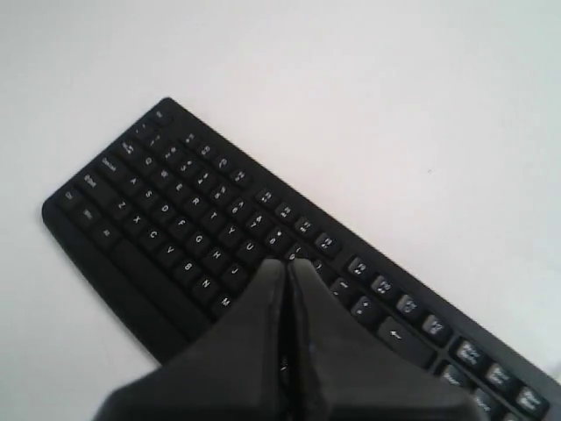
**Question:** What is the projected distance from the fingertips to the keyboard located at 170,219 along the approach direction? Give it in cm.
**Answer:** 19.2 cm or so.

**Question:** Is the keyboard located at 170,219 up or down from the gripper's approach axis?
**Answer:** Go down.

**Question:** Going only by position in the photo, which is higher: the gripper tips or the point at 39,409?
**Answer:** The gripper tips are higher in the photo.

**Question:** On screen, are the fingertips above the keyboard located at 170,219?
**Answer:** No.

